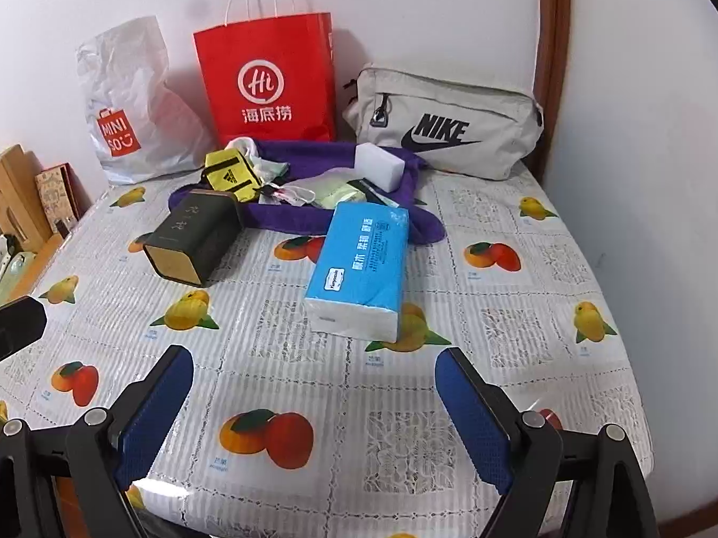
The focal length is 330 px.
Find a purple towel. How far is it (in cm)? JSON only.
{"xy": [309, 159], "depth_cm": 57.9}
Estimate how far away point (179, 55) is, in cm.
57.0
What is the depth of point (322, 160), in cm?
57.4
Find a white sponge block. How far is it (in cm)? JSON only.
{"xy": [377, 163], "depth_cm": 47.8}
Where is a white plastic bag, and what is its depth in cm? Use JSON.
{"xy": [143, 133], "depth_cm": 49.9}
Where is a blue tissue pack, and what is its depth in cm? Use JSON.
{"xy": [353, 298], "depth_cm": 28.9}
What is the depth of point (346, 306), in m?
0.291
